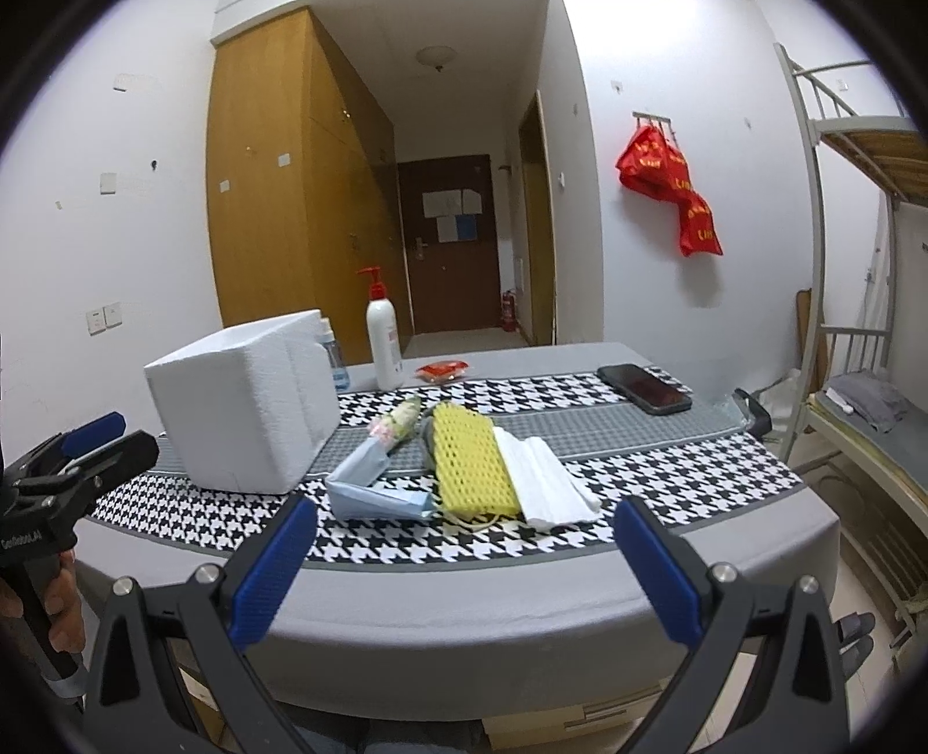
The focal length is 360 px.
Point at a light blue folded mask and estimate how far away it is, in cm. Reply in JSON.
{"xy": [377, 493], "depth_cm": 26.6}
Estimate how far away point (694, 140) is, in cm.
106.8
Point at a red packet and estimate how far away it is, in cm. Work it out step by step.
Location: (442, 369)
Edge pixels: (417, 377), (467, 367)
Size in pixels = √((467 − 417)² + (377 − 367)²) = 51 px
Physical size ≈ 9.0 cm
Depth = focal length × physical size / size in pixels = 360 × 9.0 / 51 = 63.5 cm
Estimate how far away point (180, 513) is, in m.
0.30
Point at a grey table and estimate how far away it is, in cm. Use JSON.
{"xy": [464, 604], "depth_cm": 21.0}
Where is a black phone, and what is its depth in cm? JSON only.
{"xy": [644, 389], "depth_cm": 46.4}
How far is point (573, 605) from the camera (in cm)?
19.8
